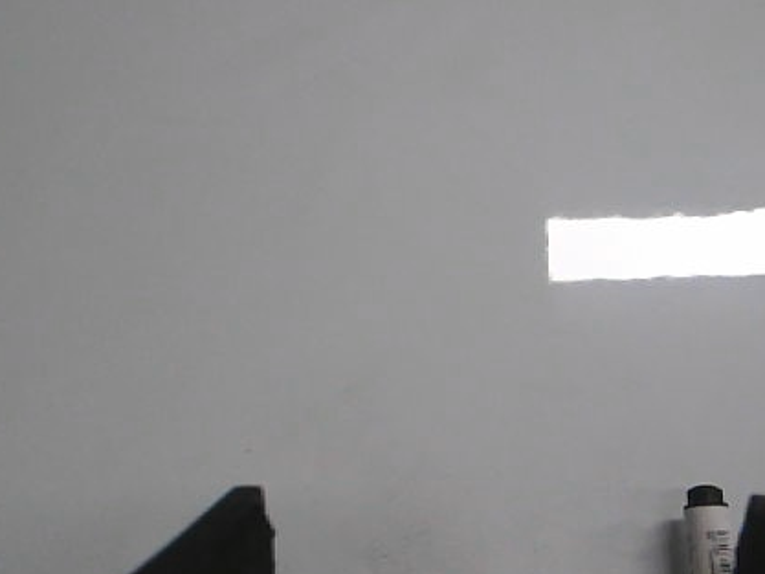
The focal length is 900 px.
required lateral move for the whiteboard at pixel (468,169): Left.
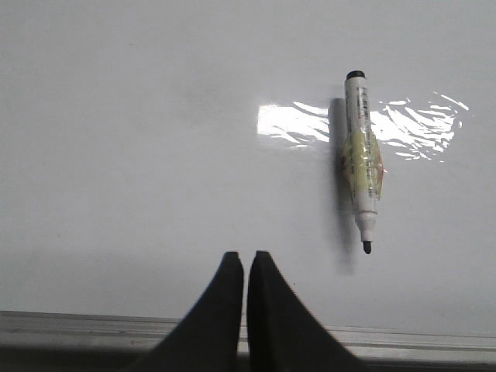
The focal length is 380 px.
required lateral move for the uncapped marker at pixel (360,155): Right.
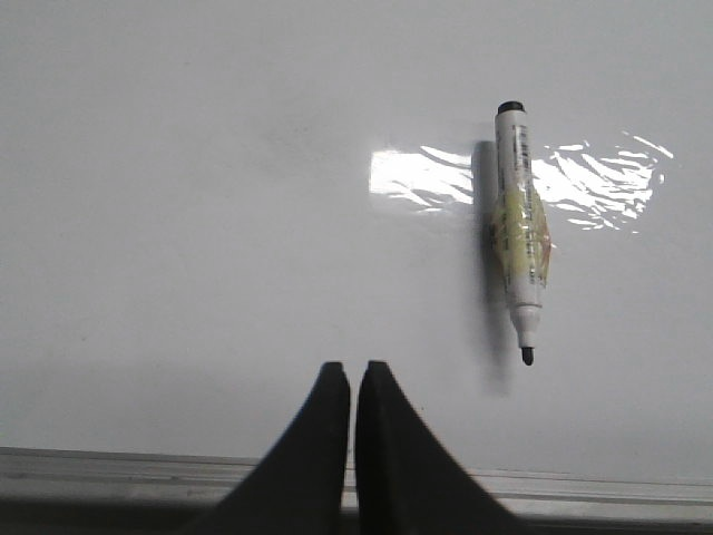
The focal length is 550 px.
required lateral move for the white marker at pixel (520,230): Right.
